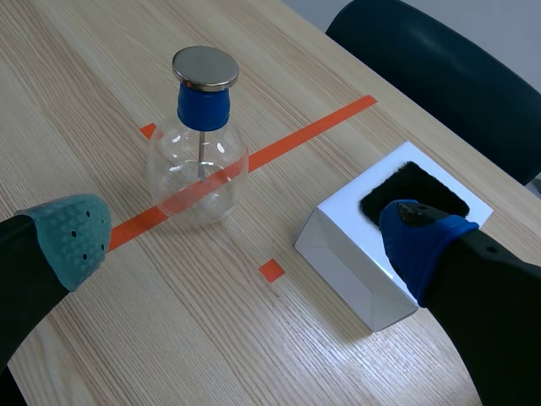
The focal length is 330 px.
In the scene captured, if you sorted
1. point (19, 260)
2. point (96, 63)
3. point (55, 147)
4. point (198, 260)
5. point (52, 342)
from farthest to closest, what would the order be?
point (96, 63) → point (55, 147) → point (198, 260) → point (52, 342) → point (19, 260)

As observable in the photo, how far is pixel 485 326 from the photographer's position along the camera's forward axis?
7.6 centimetres

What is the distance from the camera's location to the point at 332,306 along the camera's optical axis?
0.320 metres

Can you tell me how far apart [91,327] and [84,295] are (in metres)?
0.028

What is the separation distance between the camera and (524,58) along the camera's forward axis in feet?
3.193

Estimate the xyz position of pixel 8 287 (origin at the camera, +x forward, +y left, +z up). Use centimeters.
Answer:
(7.7, 6.4, -2.0)

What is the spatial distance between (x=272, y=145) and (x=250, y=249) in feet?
0.488

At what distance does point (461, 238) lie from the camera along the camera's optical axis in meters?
0.084

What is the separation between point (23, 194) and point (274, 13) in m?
0.508

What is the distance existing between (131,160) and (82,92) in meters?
0.122

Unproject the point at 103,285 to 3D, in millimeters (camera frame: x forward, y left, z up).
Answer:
(284, 149, -73)

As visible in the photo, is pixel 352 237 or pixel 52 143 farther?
pixel 52 143

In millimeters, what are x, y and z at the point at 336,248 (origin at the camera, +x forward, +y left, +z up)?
(293, -54, -41)

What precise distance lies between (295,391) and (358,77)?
18.62 inches

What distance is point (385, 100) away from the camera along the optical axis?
20.82 inches

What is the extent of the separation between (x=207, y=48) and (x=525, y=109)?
50.8 cm

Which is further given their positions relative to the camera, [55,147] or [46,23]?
[46,23]

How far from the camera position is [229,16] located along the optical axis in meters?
0.564

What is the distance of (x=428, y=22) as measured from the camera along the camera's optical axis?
562mm

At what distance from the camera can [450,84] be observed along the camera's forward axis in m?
0.555

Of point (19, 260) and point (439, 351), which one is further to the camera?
point (439, 351)

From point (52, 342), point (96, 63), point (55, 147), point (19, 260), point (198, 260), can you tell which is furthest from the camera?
point (96, 63)

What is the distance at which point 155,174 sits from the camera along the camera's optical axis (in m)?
0.290
